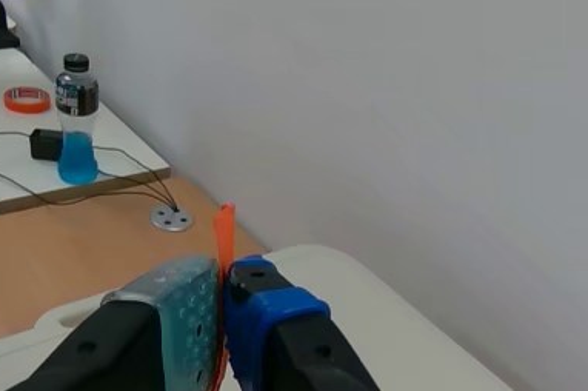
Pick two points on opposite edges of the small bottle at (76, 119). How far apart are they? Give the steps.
Actual size ~ 22.5 cm
Endpoints: (76, 54), (76, 183)
Size in the image = 183 - 54 = 129 px
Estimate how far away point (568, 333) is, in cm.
66.7
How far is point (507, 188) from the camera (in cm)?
67.2
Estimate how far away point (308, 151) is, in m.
0.894
